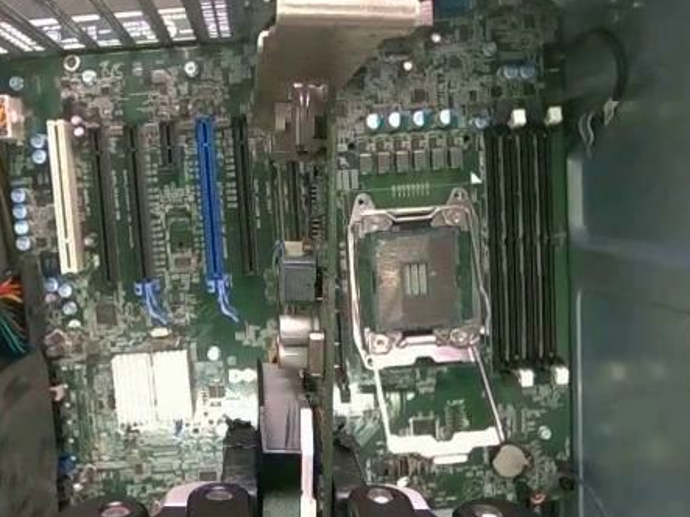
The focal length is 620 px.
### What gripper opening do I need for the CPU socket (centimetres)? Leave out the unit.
7.8

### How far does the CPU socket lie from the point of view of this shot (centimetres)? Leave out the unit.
35.6

